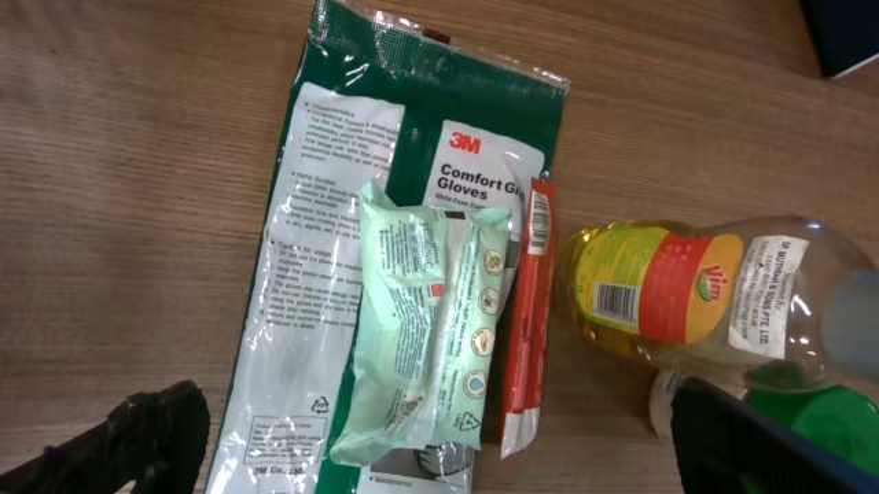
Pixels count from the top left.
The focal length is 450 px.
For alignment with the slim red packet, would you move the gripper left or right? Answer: Right.
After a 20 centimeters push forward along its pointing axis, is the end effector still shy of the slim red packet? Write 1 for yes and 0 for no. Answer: 0
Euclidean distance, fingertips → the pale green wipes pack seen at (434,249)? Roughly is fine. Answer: 10 centimeters.
